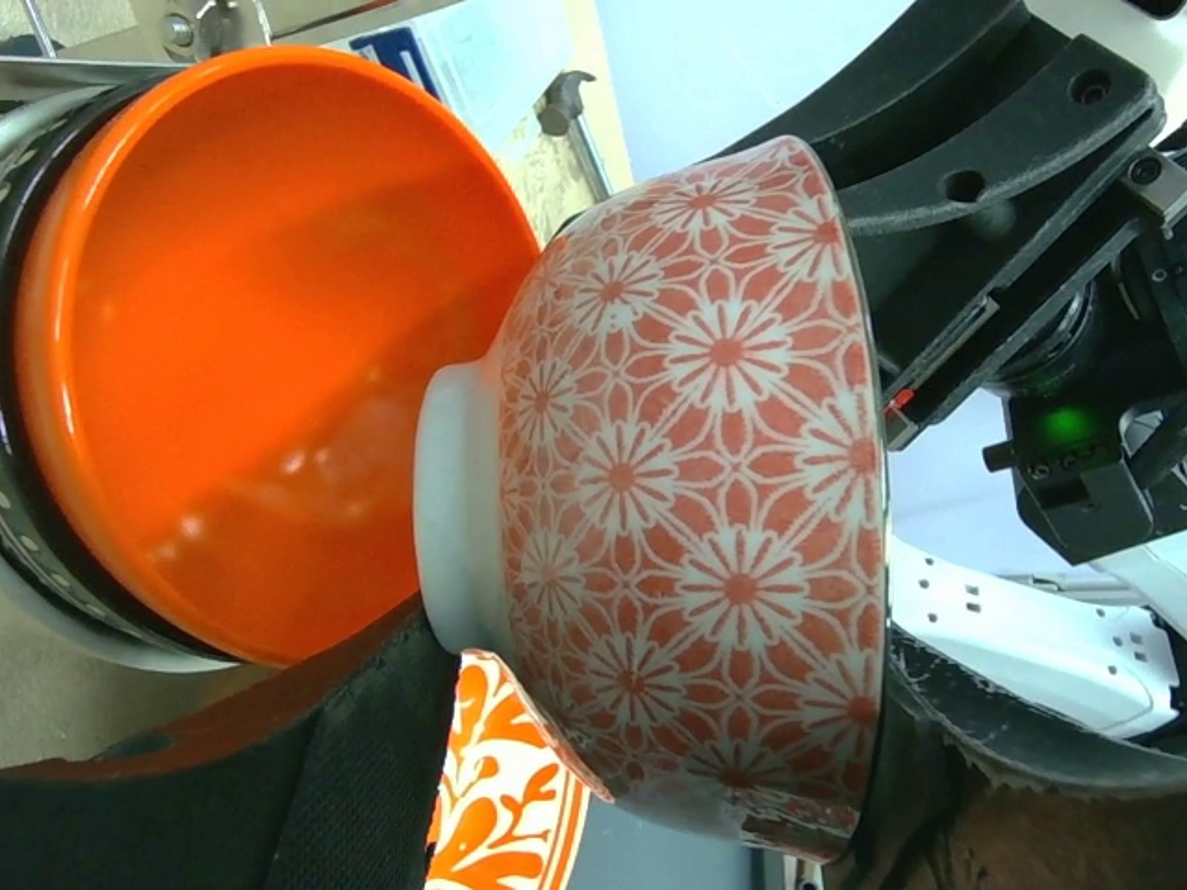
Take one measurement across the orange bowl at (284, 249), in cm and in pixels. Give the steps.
Real size: about 9.9 cm
Opposite edges: (153, 609), (353, 57)
Size in the image = sqrt((353 - 153)^2 + (609 - 57)^2) = 587 px
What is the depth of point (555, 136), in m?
0.458
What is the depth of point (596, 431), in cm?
9.8
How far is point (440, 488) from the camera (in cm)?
11.3
